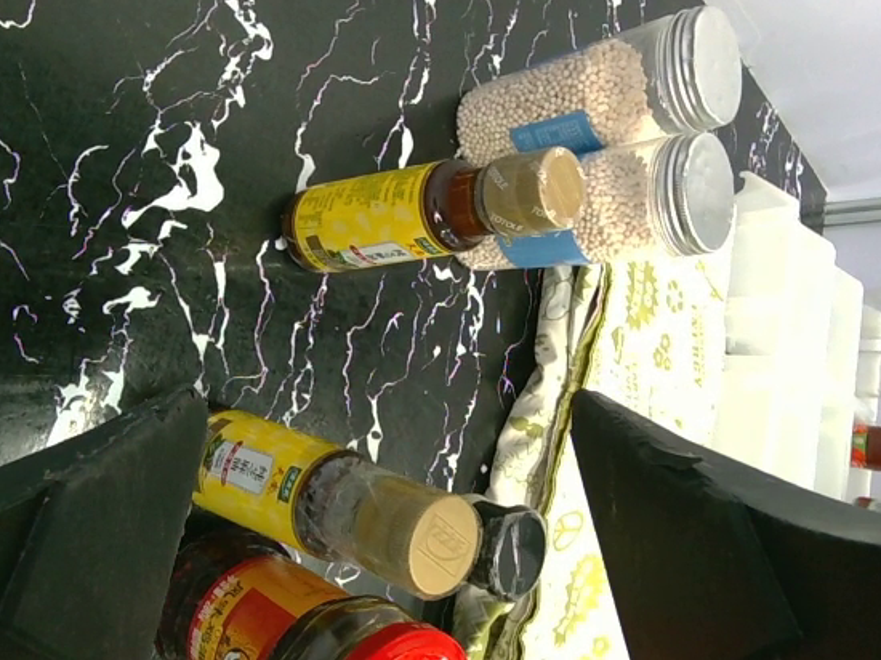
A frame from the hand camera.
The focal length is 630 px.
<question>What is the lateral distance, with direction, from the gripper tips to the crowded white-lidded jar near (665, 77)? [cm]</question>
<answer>12.6 cm right.</answer>
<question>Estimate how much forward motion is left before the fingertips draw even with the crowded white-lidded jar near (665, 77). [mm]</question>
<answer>194 mm.</answer>
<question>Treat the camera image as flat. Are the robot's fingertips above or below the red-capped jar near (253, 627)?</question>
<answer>Above.</answer>
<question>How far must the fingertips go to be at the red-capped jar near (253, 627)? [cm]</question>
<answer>12.0 cm.</answer>
